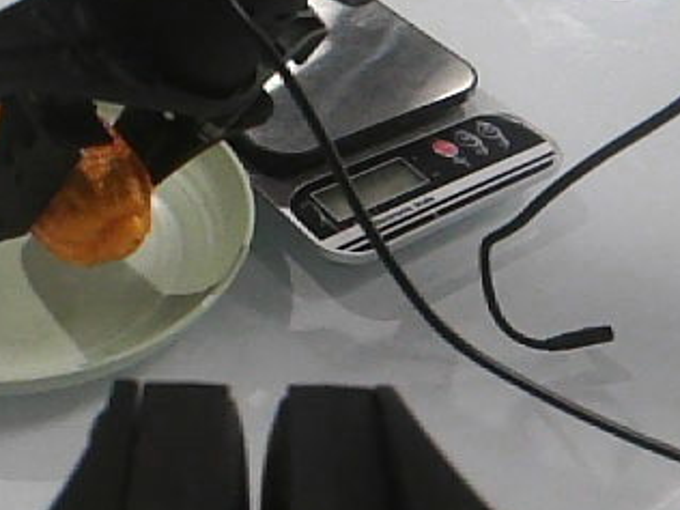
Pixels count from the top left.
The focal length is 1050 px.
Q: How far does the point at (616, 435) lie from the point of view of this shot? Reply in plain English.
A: Looking through the camera, the point at (616, 435) is about 421 mm away.
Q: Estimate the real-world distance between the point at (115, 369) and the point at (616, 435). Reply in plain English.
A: The point at (115, 369) and the point at (616, 435) sit about 194 mm from each other.
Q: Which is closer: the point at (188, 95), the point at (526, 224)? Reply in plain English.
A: The point at (188, 95) and the point at (526, 224) differ in depth, and the closer of them is the point at (188, 95).
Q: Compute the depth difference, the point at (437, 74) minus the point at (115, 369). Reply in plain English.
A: In this image, the point at (437, 74) is behind the point at (115, 369) by roughly 144 mm.
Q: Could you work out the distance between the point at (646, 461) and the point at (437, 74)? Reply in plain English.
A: A string stretched from the point at (646, 461) to the point at (437, 74) would measure 213 mm.
